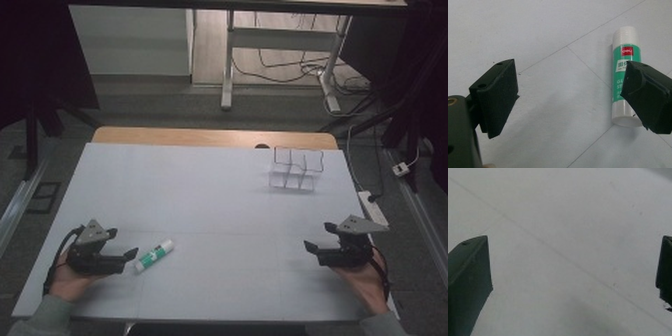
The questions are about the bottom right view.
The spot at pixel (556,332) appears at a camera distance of 0.144 m.
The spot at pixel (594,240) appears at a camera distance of 0.181 m.
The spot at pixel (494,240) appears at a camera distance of 0.179 m.
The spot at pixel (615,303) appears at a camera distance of 0.155 m.
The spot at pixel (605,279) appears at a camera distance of 0.164 m.
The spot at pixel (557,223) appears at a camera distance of 0.189 m.
